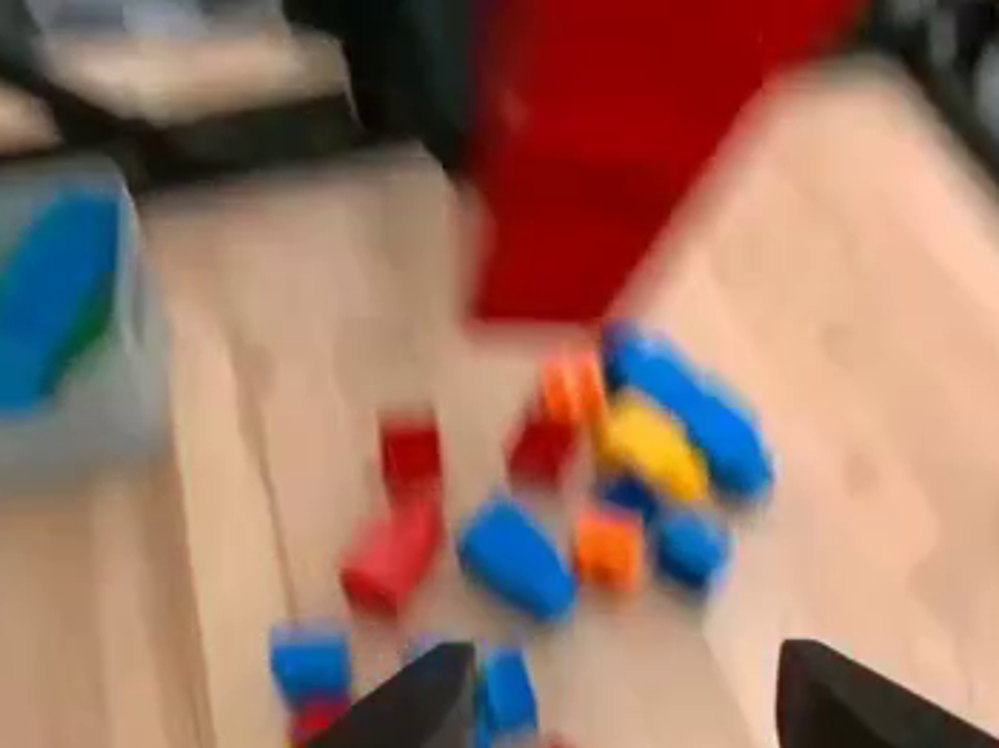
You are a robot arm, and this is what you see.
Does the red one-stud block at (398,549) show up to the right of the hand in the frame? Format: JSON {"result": false}
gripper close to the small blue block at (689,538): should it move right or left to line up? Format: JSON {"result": "right"}
